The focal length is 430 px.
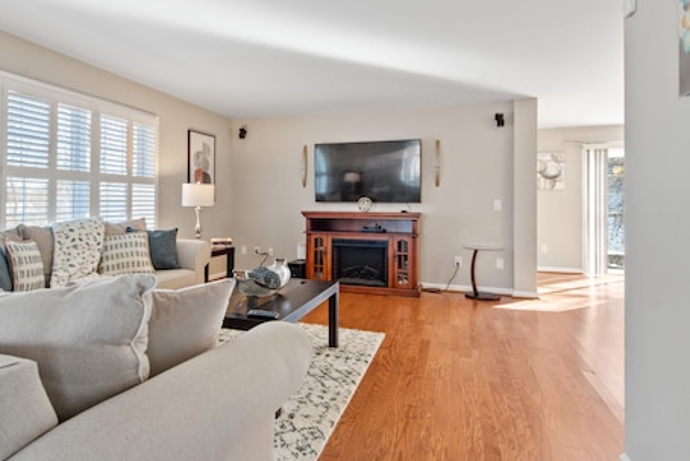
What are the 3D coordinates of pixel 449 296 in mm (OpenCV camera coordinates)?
(1201, 766, 5268)

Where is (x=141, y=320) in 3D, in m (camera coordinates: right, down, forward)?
(-0.42, 0.19, 0.84)

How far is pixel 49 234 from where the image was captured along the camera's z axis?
9.69ft

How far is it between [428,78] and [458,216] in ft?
6.31

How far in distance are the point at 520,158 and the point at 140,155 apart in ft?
14.2

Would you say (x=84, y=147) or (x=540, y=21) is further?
(x=84, y=147)

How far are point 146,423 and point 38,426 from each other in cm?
16

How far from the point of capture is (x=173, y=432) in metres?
0.74

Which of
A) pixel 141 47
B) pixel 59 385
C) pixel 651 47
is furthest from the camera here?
pixel 141 47

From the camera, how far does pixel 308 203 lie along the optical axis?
237 inches

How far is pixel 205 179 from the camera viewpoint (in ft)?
17.8

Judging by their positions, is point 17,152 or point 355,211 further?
point 355,211

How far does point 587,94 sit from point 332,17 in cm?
354

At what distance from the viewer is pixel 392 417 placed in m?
2.21

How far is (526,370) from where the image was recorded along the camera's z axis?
9.69ft

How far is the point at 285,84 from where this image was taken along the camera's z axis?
14.4ft

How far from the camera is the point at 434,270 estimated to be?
5681mm

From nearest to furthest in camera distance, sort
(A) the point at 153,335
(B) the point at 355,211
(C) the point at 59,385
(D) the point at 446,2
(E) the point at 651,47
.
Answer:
1. (C) the point at 59,385
2. (A) the point at 153,335
3. (E) the point at 651,47
4. (D) the point at 446,2
5. (B) the point at 355,211

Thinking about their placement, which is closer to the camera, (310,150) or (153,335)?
(153,335)

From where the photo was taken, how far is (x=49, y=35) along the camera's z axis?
2950 millimetres

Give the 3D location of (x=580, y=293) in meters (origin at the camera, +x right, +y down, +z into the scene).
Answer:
(2.82, 0.75, 5.62)

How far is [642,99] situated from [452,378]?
5.95 feet

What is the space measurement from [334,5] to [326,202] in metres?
3.38
